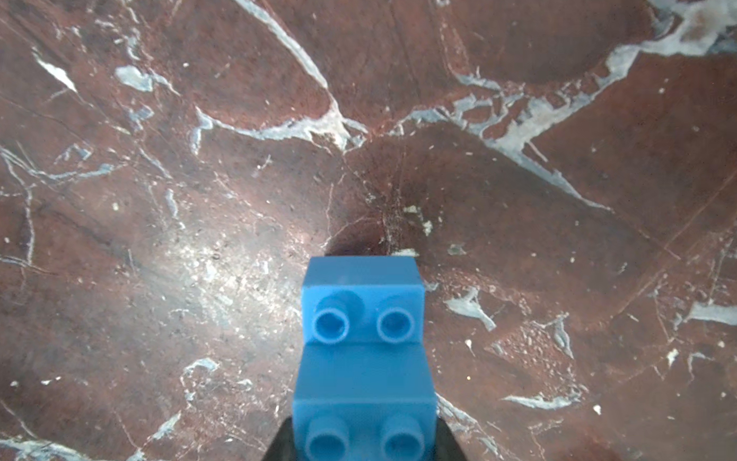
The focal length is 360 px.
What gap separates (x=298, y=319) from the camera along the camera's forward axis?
15.8 centimetres

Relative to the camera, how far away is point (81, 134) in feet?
0.44

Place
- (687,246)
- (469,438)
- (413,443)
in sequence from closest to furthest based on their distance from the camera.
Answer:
(413,443) < (687,246) < (469,438)

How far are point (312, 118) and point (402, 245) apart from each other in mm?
59

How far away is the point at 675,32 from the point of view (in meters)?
0.13

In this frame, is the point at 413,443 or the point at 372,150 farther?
the point at 372,150

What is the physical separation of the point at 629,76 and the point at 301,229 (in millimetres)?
134

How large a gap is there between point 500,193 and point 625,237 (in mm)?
57

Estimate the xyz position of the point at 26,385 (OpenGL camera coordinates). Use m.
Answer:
(-0.162, -0.068, -0.165)

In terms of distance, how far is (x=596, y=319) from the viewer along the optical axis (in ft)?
0.53

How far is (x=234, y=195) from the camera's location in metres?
0.14

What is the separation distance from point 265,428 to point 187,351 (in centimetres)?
5.3

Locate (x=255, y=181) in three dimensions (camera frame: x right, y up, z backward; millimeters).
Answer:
(-45, 18, -140)

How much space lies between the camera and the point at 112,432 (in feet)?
0.57

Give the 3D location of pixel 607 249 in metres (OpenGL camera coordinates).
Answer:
(0.100, -0.007, -0.152)

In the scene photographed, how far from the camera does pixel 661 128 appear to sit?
0.14m

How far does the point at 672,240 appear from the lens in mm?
152

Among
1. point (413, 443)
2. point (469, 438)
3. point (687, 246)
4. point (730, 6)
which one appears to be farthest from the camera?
point (469, 438)

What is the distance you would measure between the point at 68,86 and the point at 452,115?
0.14 meters

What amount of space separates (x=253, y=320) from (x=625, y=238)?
0.16m

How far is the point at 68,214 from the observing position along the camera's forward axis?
0.14m

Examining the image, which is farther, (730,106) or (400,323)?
(730,106)

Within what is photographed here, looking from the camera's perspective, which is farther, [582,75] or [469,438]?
[469,438]
